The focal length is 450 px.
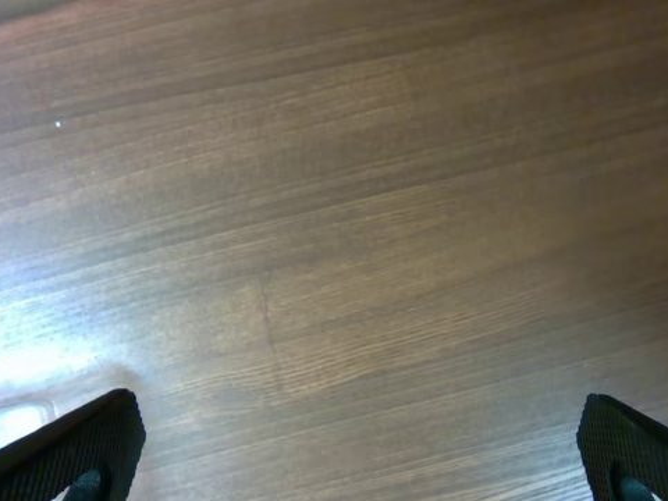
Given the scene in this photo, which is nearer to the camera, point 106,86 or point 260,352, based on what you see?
point 260,352

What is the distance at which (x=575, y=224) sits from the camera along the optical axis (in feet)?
1.212

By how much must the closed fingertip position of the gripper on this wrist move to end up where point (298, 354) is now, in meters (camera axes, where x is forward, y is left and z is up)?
(0.276, 0.034, -0.050)

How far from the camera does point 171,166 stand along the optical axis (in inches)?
15.48

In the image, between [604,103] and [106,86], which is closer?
[604,103]

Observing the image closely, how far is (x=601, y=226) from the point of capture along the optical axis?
1.208ft

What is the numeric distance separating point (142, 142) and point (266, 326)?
7.51 inches

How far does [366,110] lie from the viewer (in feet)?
1.278

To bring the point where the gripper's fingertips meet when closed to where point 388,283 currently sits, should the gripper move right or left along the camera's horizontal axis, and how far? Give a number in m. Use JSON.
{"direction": "right", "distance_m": 0.040}

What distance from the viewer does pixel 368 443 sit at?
360 mm

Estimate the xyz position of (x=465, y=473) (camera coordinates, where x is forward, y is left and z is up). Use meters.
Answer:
(0.353, -0.105, -0.178)

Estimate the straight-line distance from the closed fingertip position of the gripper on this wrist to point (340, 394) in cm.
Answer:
28.2

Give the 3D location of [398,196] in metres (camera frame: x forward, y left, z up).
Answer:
(0.380, -0.055, 0.045)

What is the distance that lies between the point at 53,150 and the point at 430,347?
361 mm

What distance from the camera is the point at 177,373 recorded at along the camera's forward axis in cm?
37.4

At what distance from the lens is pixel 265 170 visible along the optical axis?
388 mm

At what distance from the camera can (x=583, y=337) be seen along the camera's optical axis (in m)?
0.359

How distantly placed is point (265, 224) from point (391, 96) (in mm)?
156

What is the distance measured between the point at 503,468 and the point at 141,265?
338mm

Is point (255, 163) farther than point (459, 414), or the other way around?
point (255, 163)

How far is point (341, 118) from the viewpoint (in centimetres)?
39.0

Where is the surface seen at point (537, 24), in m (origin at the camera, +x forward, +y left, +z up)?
(0.390, -0.183, 0.203)

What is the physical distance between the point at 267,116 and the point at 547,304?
0.936ft

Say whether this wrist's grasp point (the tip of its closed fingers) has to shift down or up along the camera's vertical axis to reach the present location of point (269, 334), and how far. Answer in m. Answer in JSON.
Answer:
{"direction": "down", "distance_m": 0.034}
